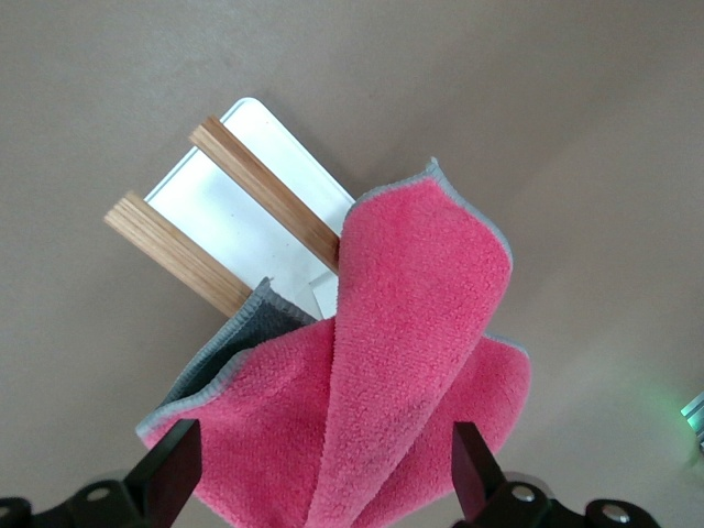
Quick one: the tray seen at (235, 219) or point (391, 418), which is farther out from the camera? tray seen at (235, 219)
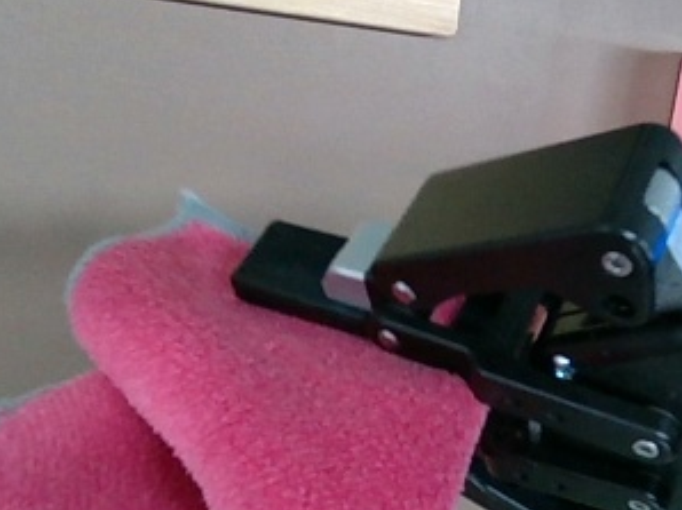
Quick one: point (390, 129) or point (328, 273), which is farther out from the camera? point (390, 129)
